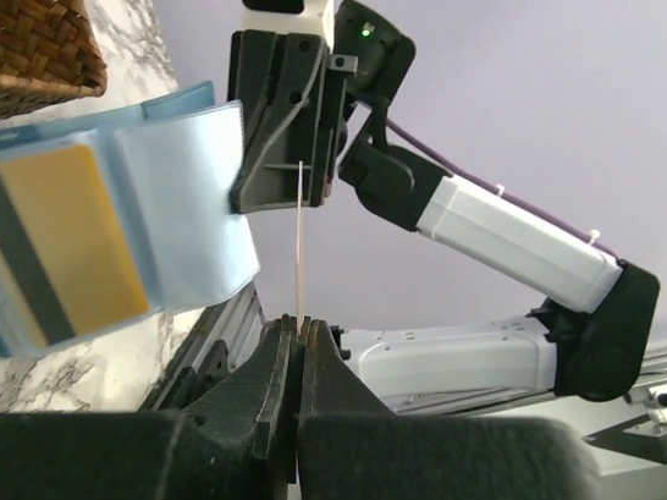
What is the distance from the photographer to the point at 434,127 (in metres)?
0.689

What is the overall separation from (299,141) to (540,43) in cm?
51.1

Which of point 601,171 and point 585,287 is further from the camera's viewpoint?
point 601,171

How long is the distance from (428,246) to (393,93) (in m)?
0.394

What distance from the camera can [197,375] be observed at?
1.497 ft

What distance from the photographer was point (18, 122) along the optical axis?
296mm

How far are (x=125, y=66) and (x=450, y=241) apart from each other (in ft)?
1.204

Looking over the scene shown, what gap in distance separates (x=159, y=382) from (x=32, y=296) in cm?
22.9

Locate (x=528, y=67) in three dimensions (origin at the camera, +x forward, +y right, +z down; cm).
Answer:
(66.4, 26.5, -24.7)

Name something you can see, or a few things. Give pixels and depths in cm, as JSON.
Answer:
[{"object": "holder", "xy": [178, 204], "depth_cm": 20.9}]

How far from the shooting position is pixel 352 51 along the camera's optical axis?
35.7 cm

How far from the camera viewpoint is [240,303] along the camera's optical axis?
68.1 centimetres

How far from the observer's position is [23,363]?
251mm

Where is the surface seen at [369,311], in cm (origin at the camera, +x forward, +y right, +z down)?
(77.1, 5.8, 9.9)

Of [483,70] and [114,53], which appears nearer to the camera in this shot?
[114,53]

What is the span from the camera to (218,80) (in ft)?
2.198

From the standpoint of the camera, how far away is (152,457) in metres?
0.033

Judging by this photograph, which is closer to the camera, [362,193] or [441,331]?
[362,193]
